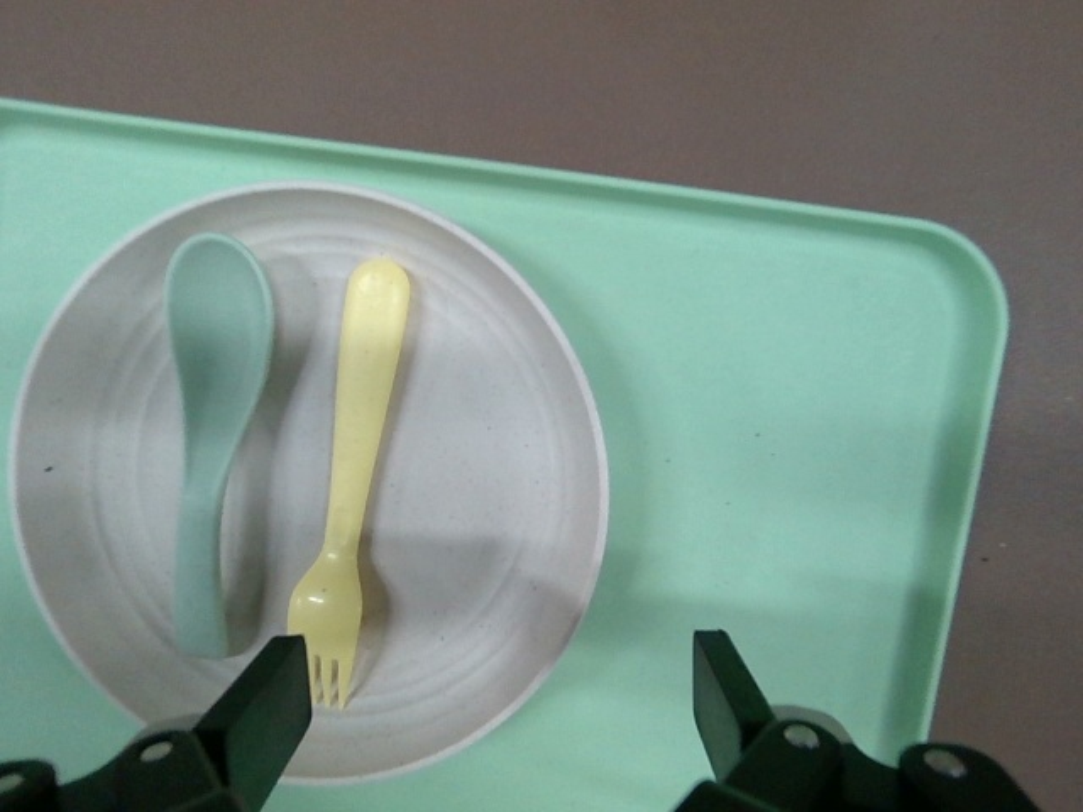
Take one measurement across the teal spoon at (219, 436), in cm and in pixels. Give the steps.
Physical span ≈ 14.3 cm
Edges: (219, 235), (219, 657)
Span in pixels = 657 − 235 = 422 px
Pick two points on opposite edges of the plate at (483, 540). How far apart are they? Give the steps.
Physical span ≈ 19.8 cm
Edges: (31, 366), (593, 586)
Span in pixels = √((593 − 31)² + (586 − 366)²) = 604 px
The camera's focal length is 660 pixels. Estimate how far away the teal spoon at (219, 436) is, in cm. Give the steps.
Depth = focal length × physical span / span in pixels = 660 × 14.3 / 422 = 22.4 cm
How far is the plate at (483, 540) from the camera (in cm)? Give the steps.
Depth = focal length × physical span / span in pixels = 660 × 19.8 / 604 = 21.6 cm
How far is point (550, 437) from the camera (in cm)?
22.7
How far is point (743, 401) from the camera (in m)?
0.226
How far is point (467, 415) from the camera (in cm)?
22.9
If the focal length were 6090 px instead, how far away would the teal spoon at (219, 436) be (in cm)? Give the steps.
Depth = focal length × physical span / span in pixels = 6090 × 14.3 / 422 = 206.4 cm
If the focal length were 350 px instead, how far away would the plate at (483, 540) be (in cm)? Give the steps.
Depth = focal length × physical span / span in pixels = 350 × 19.8 / 604 = 11.5 cm
